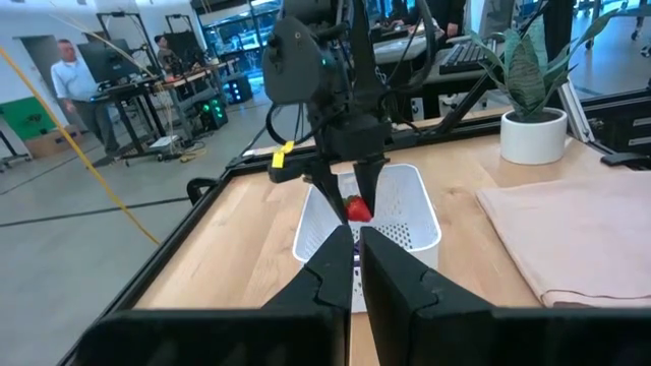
What's the distance between the white container near x=408, y=207 and pixel x=597, y=302?
a) 0.14 m
b) 0.24 m
-> b
What's the distance between pixel x=305, y=313 and pixel x=65, y=253?
a) 7.42 m
b) 11.38 m
c) 3.15 m
d) 4.83 m
-> c
What's the distance between pixel x=333, y=276 and pixel x=124, y=14?
a) 5.21 m
b) 1.60 m
c) 9.40 m
d) 2.89 m
-> a
What's the distance between pixel x=126, y=235 and pixel x=69, y=55?
a) 2.33 m
b) 10.47 m
c) 4.94 m
-> a
At what distance from the camera does the white container near x=408, y=207 appear?
a) 4.13 m
b) 2.03 m
c) 1.00 m
d) 0.49 m
-> d
How much further away from here is pixel x=69, y=55 than pixel x=65, y=253?
a) 1.93 m
b) 1.00 m
-> b
So is pixel x=305, y=313 further from the camera than 0.052 m, would you say?
a) Yes
b) No
-> b
Estimate the distance between the camera and pixel x=126, y=235.
a) 2.50 m
b) 11.03 m
c) 5.25 m
d) 1.19 m
-> a
